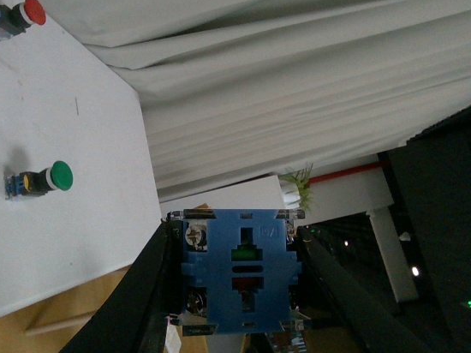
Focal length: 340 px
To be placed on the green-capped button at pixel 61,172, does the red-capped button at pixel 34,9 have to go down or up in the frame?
Down.

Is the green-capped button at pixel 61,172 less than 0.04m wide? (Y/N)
Y.

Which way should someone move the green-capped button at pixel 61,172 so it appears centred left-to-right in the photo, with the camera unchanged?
Right.

